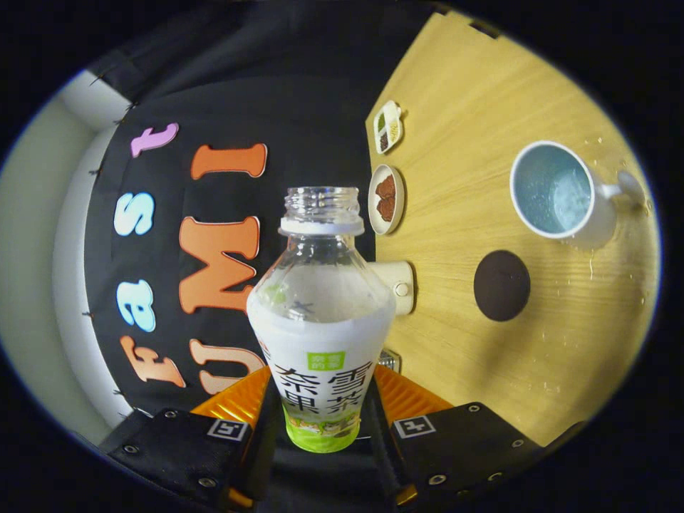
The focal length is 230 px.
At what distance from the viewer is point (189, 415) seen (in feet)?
0.186

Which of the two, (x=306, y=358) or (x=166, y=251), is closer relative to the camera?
(x=306, y=358)

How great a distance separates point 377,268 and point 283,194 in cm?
45.3

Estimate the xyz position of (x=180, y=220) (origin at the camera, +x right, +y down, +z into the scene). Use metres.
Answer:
(-0.541, -0.148, 0.648)

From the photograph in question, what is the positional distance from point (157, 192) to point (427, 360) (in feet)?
3.289

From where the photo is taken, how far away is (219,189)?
67.6 centimetres

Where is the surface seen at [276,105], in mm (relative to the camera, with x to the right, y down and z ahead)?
(-242, -696, 713)

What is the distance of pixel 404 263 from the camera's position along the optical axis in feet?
1.474

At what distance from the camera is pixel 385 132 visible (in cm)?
55.1

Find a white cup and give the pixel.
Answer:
[561, 194]

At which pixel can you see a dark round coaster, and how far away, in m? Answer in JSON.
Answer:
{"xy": [501, 285], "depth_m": 0.243}

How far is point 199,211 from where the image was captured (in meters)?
0.662

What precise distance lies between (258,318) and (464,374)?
346 millimetres

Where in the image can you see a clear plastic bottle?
(321, 313)

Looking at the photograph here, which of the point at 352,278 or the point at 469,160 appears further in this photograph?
the point at 469,160

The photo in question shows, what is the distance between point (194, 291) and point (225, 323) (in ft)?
0.522

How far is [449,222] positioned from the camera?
34.7cm

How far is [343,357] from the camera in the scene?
76 mm

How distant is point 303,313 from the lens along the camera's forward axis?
0.073 metres

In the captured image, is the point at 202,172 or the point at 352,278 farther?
the point at 202,172

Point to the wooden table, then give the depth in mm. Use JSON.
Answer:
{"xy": [472, 335], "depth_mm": 281}
